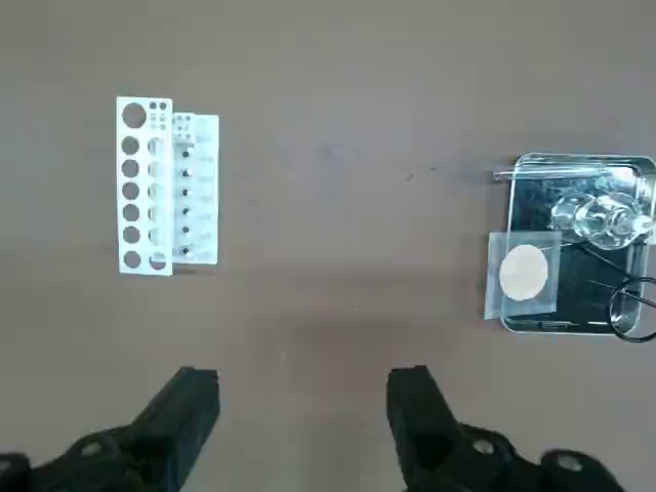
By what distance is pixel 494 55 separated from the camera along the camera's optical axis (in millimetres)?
554

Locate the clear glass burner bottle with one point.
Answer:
(600, 215)

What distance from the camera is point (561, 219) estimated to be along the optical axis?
1.912ft

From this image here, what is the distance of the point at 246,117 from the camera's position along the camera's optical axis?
0.575 m

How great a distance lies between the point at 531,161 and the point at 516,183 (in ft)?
0.122

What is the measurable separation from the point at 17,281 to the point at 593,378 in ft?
3.002

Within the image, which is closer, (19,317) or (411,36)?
(411,36)

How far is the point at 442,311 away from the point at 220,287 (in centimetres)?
34.1

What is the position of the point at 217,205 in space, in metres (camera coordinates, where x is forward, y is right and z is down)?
(0.589, -0.169, -0.067)

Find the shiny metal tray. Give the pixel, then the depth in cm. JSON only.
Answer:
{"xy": [574, 160], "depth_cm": 56.3}

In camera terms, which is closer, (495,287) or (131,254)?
(131,254)

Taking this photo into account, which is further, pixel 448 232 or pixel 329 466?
pixel 329 466

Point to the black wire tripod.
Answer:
(631, 306)

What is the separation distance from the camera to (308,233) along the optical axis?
1.950 feet

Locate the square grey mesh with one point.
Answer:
(526, 274)

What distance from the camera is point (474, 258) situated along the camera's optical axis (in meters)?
0.594

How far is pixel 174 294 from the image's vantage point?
2.008 ft

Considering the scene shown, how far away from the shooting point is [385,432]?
63.5 cm

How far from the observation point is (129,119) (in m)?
0.481

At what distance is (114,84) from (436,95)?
1.531ft

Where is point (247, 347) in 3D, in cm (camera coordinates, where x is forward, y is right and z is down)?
(62.1, -13.1, 15.3)
